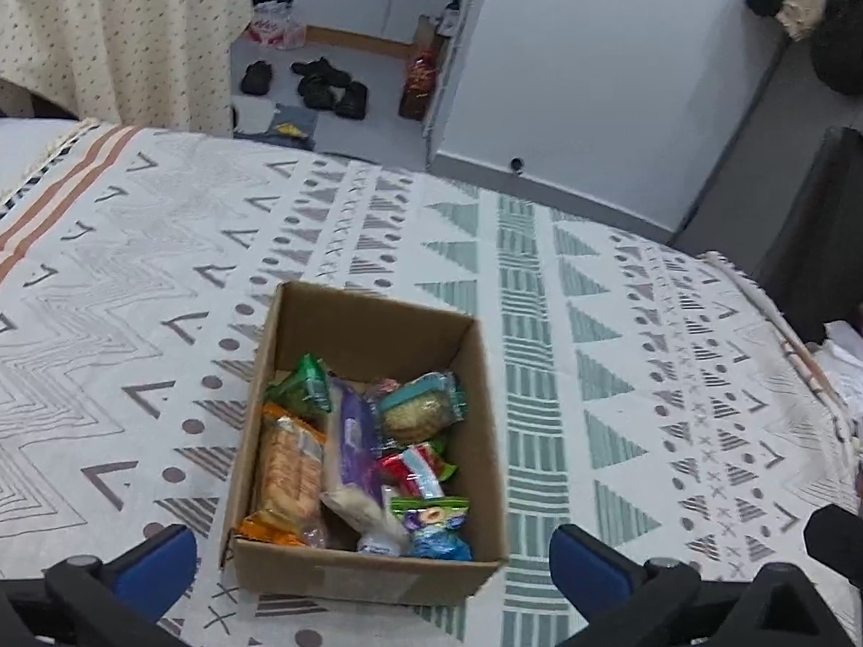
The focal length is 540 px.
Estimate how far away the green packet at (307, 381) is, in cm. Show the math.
Actual size ≈ 4.3 cm
Opposite edges: (291, 413), (320, 359)
Apparent size = √((320 − 291)² + (413 − 359)²) = 61 px
Depth = focal length × actual size / apparent size = 540 × 4.3 / 61 = 38.1 cm
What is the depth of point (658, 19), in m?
1.117
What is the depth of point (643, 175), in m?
1.542
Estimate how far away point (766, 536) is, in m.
0.445
